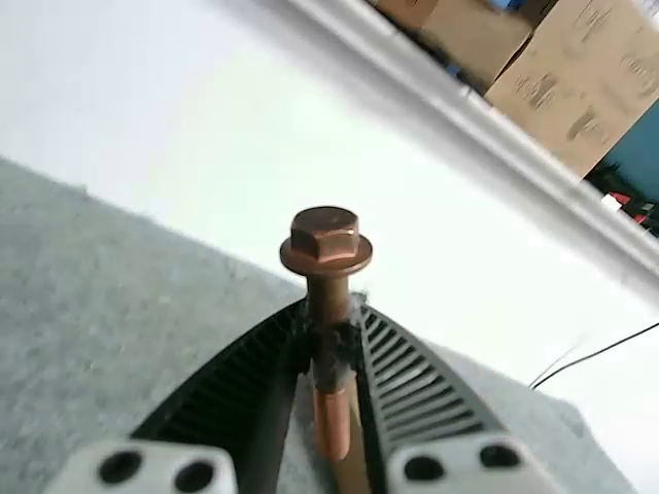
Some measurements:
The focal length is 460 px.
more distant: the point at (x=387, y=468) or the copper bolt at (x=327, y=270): The copper bolt at (x=327, y=270).
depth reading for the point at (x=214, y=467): 0.074 m.
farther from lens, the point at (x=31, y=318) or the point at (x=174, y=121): The point at (x=174, y=121).
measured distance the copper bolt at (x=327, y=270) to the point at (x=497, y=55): 0.354 m.
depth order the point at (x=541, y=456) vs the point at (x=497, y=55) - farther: The point at (x=541, y=456).
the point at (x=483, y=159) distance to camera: 0.500 m.
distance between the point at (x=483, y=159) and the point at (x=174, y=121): 0.316 m.
